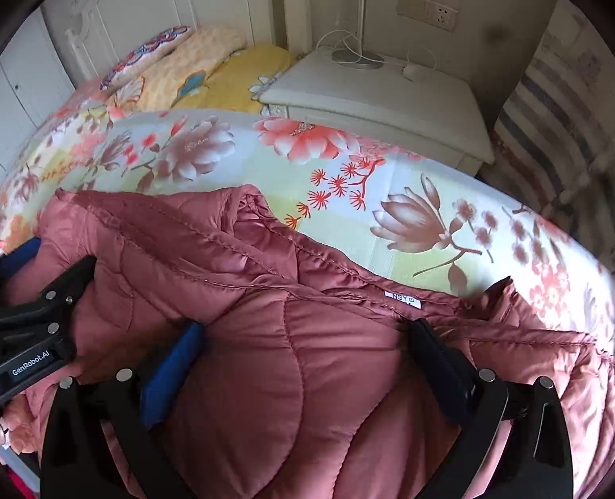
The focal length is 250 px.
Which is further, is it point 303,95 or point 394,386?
point 303,95

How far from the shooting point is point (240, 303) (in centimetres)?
9.4

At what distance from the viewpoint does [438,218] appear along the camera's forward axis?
12.6 centimetres

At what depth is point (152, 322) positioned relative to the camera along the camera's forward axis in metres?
0.090

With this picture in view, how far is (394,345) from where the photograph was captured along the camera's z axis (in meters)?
0.092

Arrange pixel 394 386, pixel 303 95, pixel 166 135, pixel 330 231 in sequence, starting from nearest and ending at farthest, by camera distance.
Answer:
pixel 394 386
pixel 330 231
pixel 166 135
pixel 303 95

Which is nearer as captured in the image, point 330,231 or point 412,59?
point 330,231

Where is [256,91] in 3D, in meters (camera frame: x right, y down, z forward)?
(-0.116, -0.362, 0.464)

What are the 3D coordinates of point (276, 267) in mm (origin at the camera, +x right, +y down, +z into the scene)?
(-13, 8, 104)

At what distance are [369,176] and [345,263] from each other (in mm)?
63

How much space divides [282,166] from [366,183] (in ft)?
0.170

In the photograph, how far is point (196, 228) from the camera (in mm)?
104

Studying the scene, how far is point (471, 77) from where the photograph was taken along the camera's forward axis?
483 millimetres

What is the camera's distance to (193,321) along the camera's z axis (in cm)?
8.8

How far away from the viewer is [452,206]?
5.08 inches

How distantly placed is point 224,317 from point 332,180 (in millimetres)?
96

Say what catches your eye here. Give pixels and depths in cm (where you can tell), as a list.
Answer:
- jacket (265, 263): 10.3 cm
- white neck label (402, 297)

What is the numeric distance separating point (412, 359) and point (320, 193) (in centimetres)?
9.8
